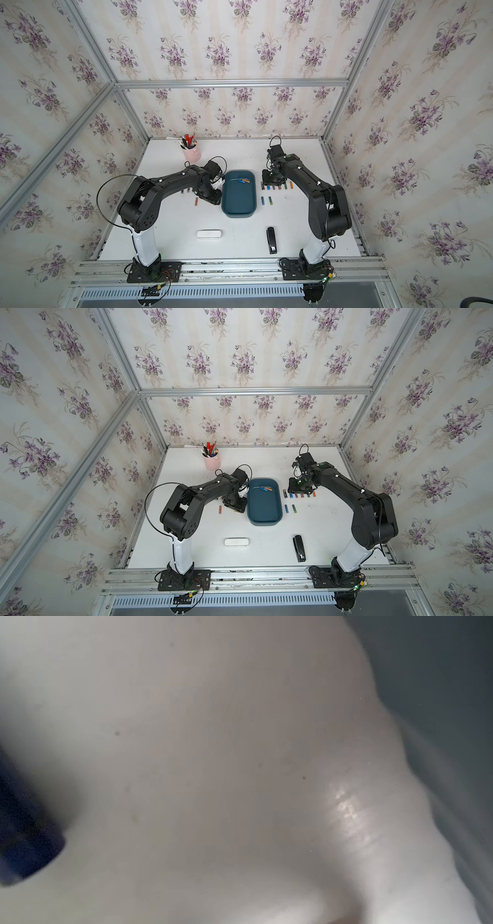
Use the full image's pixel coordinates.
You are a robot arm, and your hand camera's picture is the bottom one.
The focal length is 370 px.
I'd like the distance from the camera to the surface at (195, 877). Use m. 0.092
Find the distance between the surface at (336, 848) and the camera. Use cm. 9.1
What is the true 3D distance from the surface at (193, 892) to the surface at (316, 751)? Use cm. 4.4
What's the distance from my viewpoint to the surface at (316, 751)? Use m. 0.082
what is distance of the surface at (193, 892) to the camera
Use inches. 3.7
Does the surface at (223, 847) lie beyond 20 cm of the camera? no
